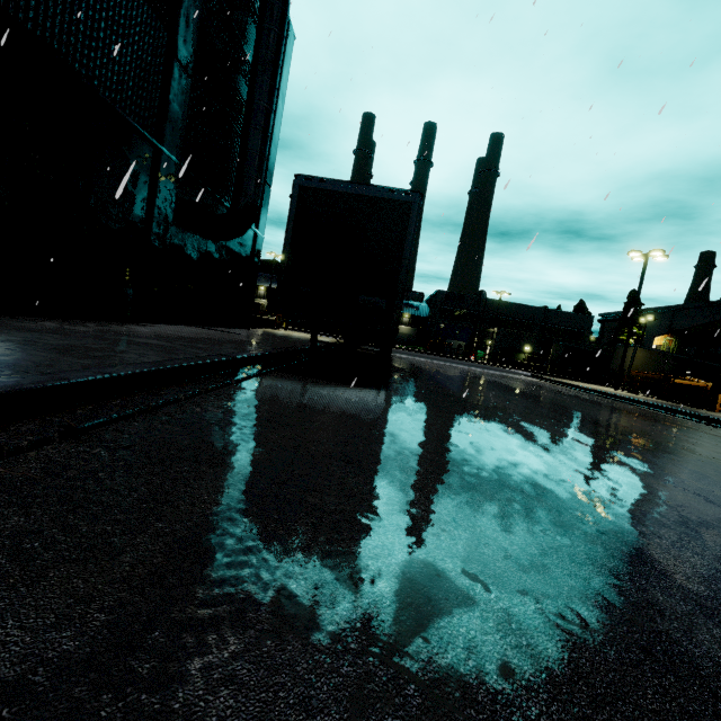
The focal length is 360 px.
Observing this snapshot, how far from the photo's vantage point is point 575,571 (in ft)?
6.48

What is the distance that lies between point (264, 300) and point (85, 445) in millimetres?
61544

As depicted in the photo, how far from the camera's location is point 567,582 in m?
1.86

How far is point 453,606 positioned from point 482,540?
681 mm

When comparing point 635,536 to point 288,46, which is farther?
point 288,46

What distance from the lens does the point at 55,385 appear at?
2.81 m

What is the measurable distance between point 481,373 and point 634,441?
1531 centimetres

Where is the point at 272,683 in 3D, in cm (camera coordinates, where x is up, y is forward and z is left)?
(-97, 108, 26)

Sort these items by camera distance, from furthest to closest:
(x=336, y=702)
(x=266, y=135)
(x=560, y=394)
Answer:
1. (x=560, y=394)
2. (x=266, y=135)
3. (x=336, y=702)

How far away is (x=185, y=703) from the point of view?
3.23ft

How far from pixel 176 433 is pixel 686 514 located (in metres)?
4.52

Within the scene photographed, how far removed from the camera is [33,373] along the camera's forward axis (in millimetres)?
2945

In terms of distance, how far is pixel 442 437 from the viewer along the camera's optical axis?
14.5ft

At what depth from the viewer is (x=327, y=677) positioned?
44.4 inches

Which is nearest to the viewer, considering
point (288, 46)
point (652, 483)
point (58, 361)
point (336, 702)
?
point (336, 702)

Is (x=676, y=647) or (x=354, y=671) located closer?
(x=354, y=671)

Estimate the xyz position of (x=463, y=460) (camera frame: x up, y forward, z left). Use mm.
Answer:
(-1011, 3654, -1045)

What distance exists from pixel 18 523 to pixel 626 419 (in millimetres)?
12616

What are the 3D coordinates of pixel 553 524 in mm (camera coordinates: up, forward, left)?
(-1148, 2525, -1353)

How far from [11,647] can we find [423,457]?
9.63 ft

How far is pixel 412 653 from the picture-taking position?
1.27m

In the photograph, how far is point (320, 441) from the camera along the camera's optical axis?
11.3 feet

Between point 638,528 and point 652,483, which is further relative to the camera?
point 652,483
